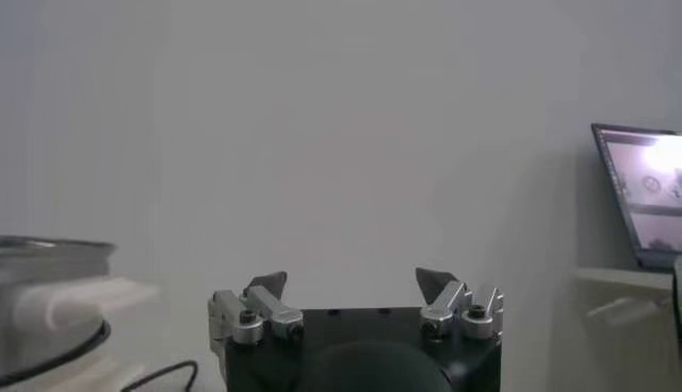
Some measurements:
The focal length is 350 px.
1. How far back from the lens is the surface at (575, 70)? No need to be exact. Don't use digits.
six hundred seventy-eight millimetres
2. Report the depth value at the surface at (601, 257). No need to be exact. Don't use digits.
six hundred forty-four millimetres
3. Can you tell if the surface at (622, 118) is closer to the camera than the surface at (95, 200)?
no
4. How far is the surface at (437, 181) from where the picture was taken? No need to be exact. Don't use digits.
six hundred nineteen millimetres
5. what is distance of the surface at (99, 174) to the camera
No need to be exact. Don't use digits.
five hundred forty-eight millimetres
